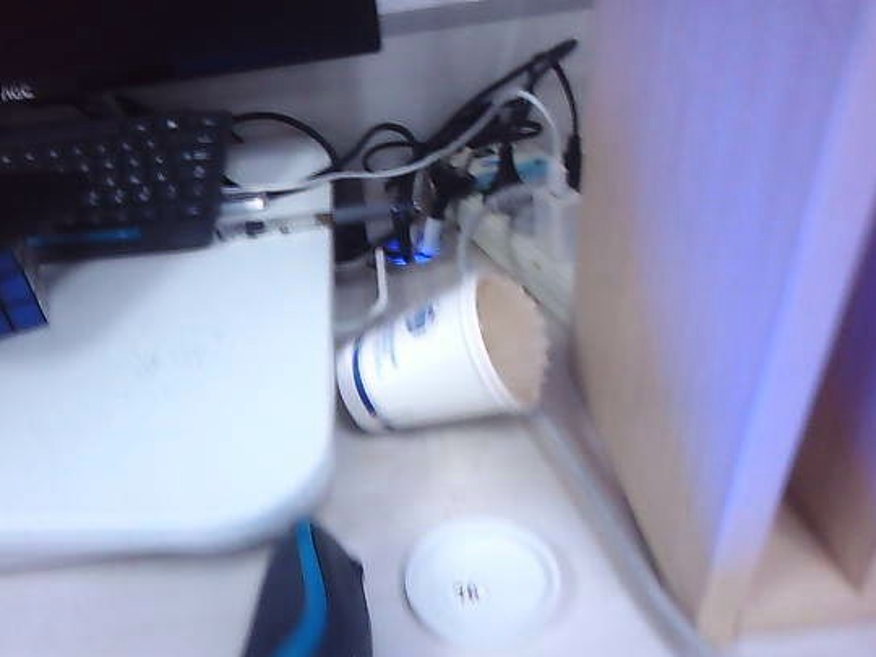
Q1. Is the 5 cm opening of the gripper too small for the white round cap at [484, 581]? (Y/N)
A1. Y

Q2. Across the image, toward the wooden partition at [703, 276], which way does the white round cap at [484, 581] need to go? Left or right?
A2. right

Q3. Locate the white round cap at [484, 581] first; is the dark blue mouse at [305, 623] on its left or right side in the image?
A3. left

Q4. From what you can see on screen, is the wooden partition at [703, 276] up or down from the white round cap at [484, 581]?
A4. up

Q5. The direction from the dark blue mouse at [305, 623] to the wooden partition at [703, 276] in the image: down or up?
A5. up

